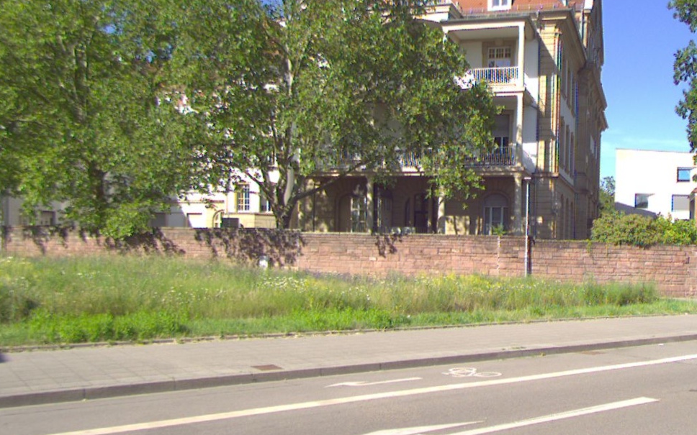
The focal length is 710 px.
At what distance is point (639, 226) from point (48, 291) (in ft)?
76.5

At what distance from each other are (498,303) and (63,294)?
33.3 feet

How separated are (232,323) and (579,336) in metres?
6.66

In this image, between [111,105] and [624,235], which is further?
[111,105]

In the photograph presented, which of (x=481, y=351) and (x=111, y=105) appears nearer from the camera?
(x=481, y=351)

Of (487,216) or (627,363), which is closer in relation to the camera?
(627,363)

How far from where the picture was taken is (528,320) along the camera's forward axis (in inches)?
631

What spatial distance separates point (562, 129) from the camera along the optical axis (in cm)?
4474

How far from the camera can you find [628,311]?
60.3 feet

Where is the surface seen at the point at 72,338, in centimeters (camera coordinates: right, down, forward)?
(-404, 176, 1129)

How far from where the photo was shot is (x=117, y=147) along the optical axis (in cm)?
3024

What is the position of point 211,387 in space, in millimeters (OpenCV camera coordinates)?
(-1646, 2011, 8976)

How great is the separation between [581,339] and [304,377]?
6266 millimetres

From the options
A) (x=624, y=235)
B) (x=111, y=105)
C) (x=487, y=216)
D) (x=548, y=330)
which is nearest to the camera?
(x=548, y=330)

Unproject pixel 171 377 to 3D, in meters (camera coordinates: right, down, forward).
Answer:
(-2.11, 1.88, 8.96)

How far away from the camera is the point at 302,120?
90.9 feet

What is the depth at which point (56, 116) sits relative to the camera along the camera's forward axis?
130ft

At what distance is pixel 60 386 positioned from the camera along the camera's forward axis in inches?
329

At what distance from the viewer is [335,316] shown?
1398 centimetres

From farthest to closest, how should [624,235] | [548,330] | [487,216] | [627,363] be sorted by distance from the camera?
[487,216], [624,235], [548,330], [627,363]

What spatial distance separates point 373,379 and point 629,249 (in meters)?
22.3

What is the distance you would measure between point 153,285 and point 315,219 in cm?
3271

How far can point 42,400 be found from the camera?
819 cm
